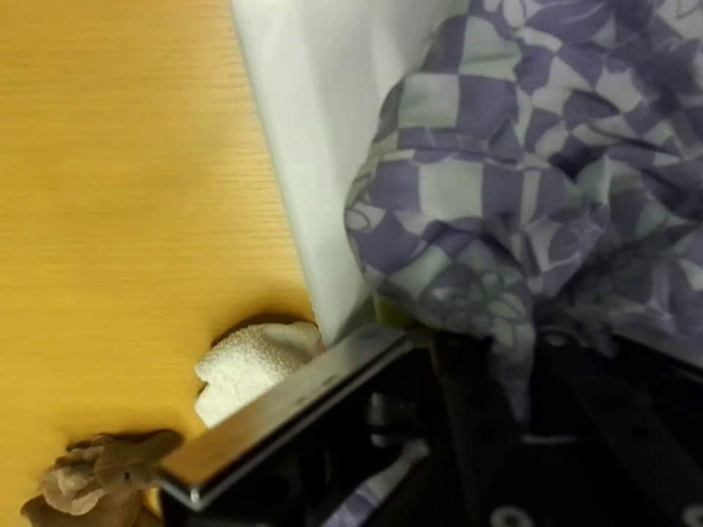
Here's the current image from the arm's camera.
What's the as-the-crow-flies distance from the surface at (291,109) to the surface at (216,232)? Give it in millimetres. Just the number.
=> 233
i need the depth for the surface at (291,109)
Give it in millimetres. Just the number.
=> 184
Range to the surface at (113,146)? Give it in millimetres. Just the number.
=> 376
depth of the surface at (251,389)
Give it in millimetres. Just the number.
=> 419
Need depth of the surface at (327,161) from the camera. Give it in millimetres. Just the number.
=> 192
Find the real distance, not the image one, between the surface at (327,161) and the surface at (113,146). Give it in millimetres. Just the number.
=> 243
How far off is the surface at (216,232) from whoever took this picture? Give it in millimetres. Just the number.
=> 401
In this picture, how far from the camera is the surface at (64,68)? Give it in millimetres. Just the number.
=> 354
